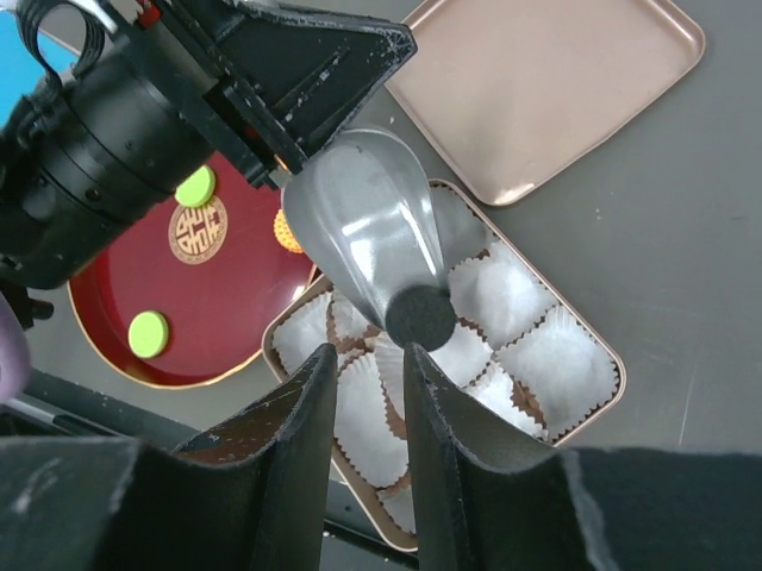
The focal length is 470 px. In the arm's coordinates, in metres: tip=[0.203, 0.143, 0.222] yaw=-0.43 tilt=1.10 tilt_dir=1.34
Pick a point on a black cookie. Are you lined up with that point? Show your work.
Black cookie: at (423, 314)
Going straight down, the gripper lands at: (468, 367)
Gap right in the image ~ -0.009 m
Gap up in the image ~ 0.026 m
Image right, in the arm's axes = (cos(yaw), sin(yaw)) = (cos(-0.43), sin(-0.43)) = (0.909, -0.417)
Image up, in the arm's axes = (-sin(yaw), cos(yaw)) = (0.417, 0.909)
Move = gap right * image right + gap up * image up = -0.009 * (0.909, -0.417) + 0.026 * (0.417, 0.909) = (0.003, 0.027) m
New position = tip + move = (0.203, 0.143) + (0.003, 0.027) = (0.206, 0.170) m
Length of the move = sqrt(0.003**2 + 0.027**2) = 0.027 m
Lined up (within 0.02 m)? 0.027 >= 0.02, so no
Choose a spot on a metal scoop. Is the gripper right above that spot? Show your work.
Metal scoop: at (367, 227)
Going straight down, the gripper lands at: (468, 367)
Gap right in the image ~ -0.032 m
Gap up in the image ~ 0.070 m
Image right, in the arm's axes = (cos(yaw), sin(yaw)) = (cos(-0.43), sin(-0.43)) = (0.909, -0.417)
Image up, in the arm's axes = (-sin(yaw), cos(yaw)) = (0.417, 0.909)
Move = gap right * image right + gap up * image up = -0.032 * (0.909, -0.417) + 0.070 * (0.417, 0.909) = (0.000, 0.077) m
New position = tip + move = (0.203, 0.143) + (0.000, 0.077) = (0.203, 0.220) m
Length of the move = sqrt(0.000**2 + 0.077**2) = 0.077 m
Lined up (within 0.02 m)? 0.077 >= 0.02, so no
